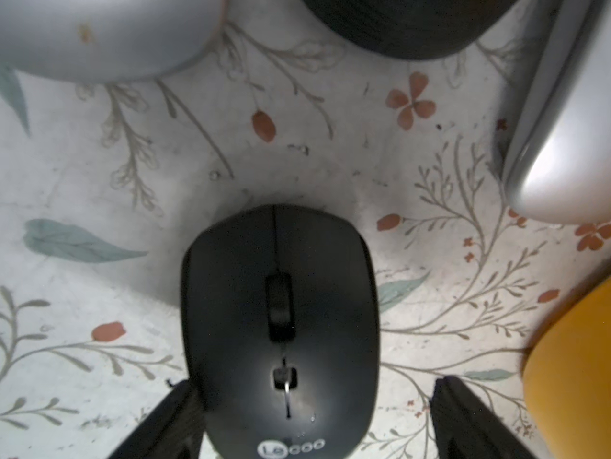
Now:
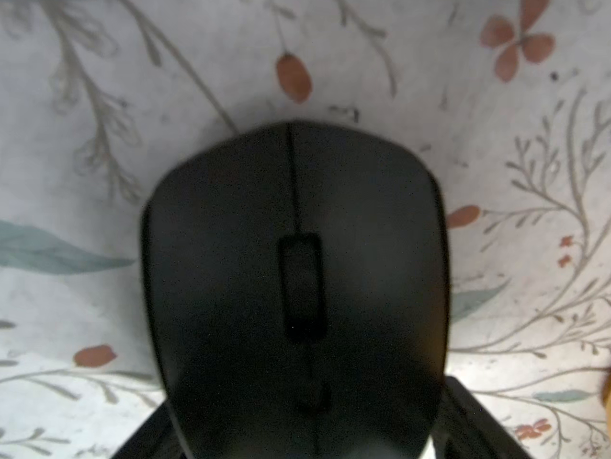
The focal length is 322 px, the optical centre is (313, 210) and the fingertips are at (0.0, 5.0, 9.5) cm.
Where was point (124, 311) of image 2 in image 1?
[135, 293]
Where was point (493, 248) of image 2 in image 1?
[414, 246]
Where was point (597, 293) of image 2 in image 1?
[499, 283]
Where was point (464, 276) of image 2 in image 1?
[394, 268]
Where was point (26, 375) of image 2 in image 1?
[52, 348]
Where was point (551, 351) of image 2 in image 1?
[472, 333]
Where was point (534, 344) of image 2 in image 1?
[457, 326]
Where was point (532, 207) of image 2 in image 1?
[438, 216]
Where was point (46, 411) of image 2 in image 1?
[63, 381]
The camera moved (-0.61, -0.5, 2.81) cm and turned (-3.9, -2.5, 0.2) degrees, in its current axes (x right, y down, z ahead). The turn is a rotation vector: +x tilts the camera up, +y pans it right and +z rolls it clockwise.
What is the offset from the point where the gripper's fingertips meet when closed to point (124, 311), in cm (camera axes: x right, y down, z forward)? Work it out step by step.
Same point in image 1: (135, 293)
Lens distortion: small
Without the rotation = (135, 293) rotated by (3.9, 2.5, -0.2) degrees = (156, 269)
Parallax in y = 269 - 311 = -42 px
Pixels from centre = 269 - 210 = 59 px
Depth = (focal length * move down - pixels from centre * move ahead) / parallax = (322 * (-0.5) - 59 * 2.81) / (-42) = (-161 - 165.79) / (-42) = -326.79 / (-42) = 7.8 cm
Right of the camera = (x - centre x) * depth / focal length = (124 - 313) * 7.8 / 322 = -4.6 cm
Down from the camera = (y - centre y) * depth / focal length = (311 - 210) * 7.8 / 322 = 2.4 cm
Offset = (right, down, depth) - fingertips = (-4.6, 2.4, 7.8) - (0.0, 5.0, 9.5) = (-4.6, -2.6, -1.7) cm
Between the fingers? no
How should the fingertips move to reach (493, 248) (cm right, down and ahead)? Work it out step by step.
Same point in image 1: (414, 246)
Lens distortion: small
Without the rotation = (414, 246) rotated by (3.9, 2.5, -0.2) degrees = (429, 224)
Parallax in x = 429 - 493 = -64 px
Pixels from centre = 429 - 313 = 116 px
Depth = (focal length * move right - pixels from centre * move ahead) / parallax = (322 * (-0.61) - 116 * 2.81) / (-64) = (-196.42 - 325.96) / (-64) = -522.38 / (-64) = 8.2 cm
Right of the camera = (x - centre x) * depth / focal length = (493 - 313) * 8.2 / 322 = 4.6 cm
Down from the camera = (y - centre y) * depth / focal length = (248 - 210) * 8.2 / 322 = 1.0 cm
Offset = (right, down, depth) - fingertips = (4.6, 1.0, 8.2) - (0.0, 5.0, 9.5) = (4.6, -4.0, -1.3) cm
Between the fingers? no
